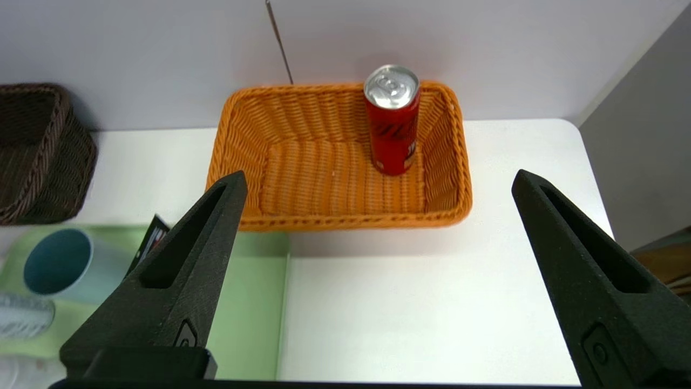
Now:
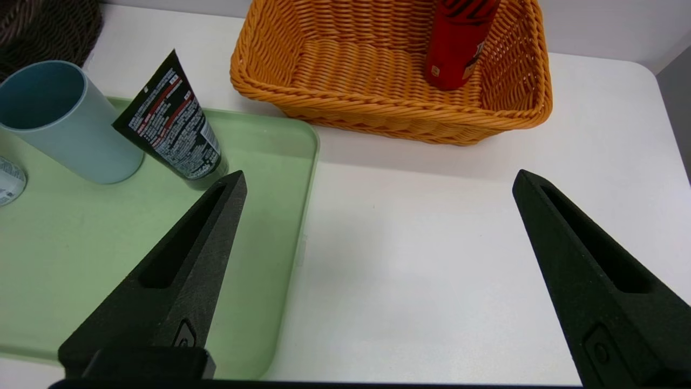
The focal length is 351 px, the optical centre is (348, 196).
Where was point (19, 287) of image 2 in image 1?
out of view
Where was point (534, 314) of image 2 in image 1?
[483, 375]
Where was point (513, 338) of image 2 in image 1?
out of view
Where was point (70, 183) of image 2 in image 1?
[89, 308]
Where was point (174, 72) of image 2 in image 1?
[159, 228]
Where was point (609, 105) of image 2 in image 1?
[540, 165]
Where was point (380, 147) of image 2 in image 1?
[343, 237]
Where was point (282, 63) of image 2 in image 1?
[250, 176]
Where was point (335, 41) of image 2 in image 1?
[295, 142]
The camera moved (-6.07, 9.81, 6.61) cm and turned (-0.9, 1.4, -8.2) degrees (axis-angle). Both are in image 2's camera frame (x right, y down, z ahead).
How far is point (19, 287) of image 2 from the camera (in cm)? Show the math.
Match in image 1: out of view, so can't triangulate
Depth by eye ≈ 31.7 cm
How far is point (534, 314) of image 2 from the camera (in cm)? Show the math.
Match in image 1: (483, 375)
Lens distortion: small
With the camera's turn undone = (483, 375) rotated by (0.9, -1.4, 8.2) degrees = (446, 383)
Shift in x = 446 - 534 = -88 px
Pixels from centre = 446 - 348 = 98 px
Depth = (focal length * move right - pixels from centre * move ahead) / shift = (351 * (-6.07) - 98 * 6.61) / (-88) = (-2130.57 - 647.78) / (-88) = -2778.35 / (-88) = 31.6 cm
